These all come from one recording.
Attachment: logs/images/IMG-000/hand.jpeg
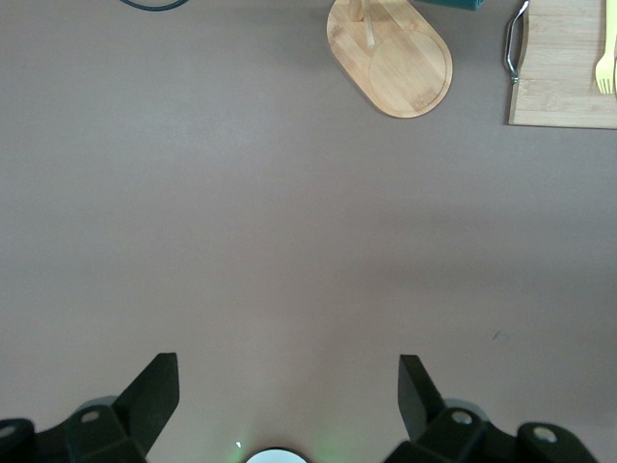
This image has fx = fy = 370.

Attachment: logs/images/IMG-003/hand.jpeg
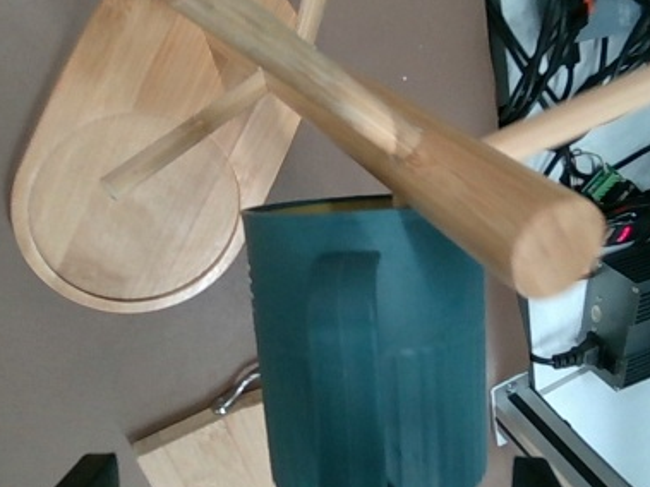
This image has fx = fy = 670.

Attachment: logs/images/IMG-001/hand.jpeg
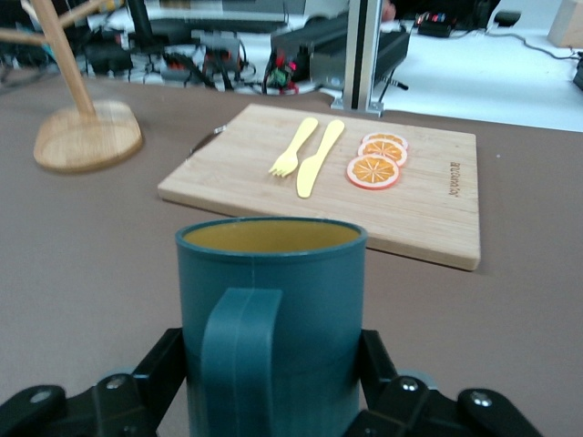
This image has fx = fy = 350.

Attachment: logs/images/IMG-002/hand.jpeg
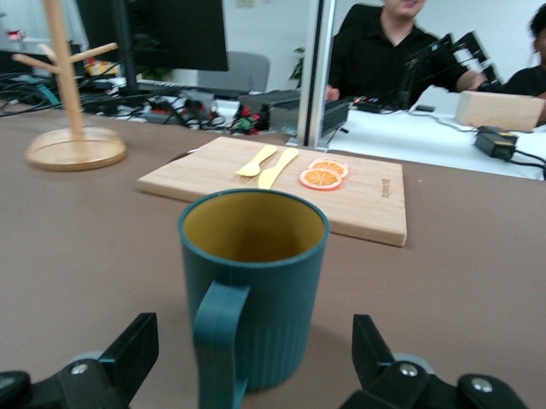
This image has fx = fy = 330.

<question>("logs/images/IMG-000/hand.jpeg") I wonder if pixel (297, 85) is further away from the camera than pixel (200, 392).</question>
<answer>no</answer>
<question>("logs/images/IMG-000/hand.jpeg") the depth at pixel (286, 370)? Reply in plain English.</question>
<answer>Pixel (286, 370) sits about 26.7 in away.</answer>
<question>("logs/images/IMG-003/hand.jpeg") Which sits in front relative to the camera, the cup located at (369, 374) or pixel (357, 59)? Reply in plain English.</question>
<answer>Looks like the cup located at (369, 374).</answer>
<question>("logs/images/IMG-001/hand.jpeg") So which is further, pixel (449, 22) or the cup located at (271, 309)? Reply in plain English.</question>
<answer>I'd go with pixel (449, 22).</answer>
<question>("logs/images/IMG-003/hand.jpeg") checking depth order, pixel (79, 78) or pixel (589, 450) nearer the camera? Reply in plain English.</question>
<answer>Pixel (79, 78) sits closer.</answer>
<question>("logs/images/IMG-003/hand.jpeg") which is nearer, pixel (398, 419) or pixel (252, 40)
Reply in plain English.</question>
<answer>That would be pixel (252, 40).</answer>
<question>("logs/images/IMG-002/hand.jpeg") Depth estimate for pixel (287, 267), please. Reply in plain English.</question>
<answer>6.0 in or so.</answer>
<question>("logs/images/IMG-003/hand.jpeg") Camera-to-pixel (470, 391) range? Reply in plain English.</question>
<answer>Looks like 8.2 in.</answer>
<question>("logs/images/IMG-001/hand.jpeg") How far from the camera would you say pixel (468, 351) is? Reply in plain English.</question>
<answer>I'd estimate 9.8 in.</answer>
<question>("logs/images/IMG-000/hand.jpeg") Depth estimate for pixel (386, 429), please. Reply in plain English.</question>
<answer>27.4 in or so.</answer>
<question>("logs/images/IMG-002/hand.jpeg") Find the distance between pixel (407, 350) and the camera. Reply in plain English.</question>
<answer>8.9 in or so.</answer>
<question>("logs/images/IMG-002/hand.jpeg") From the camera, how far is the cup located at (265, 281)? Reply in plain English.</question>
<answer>I'd say 6.0 in.</answer>
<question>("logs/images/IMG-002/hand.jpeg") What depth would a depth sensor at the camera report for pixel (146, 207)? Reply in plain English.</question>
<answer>Maybe 15.3 in.</answer>
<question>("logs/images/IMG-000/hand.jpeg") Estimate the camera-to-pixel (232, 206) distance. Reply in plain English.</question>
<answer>It's about 24.7 in away.</answer>
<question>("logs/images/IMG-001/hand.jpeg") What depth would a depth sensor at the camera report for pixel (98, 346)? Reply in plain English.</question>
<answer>I'd estimate 10.1 in.</answer>
